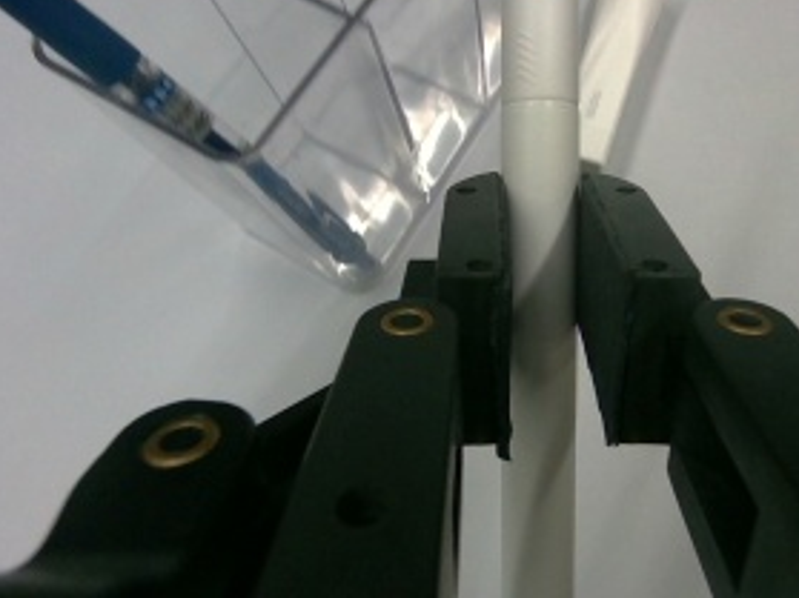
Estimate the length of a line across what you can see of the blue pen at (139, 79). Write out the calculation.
True size ~ 1.1 cm
Endpoints: (123, 101), (152, 63)
Size in pixels = sqrt((152 - 123)**2 + (101 - 63)**2) = 48 px
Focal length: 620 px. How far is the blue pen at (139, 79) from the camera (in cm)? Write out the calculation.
Depth = focal length * true size / size in pixels = 620 * 1.1 / 48 = 14.2 cm
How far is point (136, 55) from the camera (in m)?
0.137
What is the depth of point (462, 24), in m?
0.178
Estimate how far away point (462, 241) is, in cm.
8.6
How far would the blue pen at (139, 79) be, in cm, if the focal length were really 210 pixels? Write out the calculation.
Depth = focal length * true size / size in pixels = 210 * 1.1 / 48 = 4.8 cm
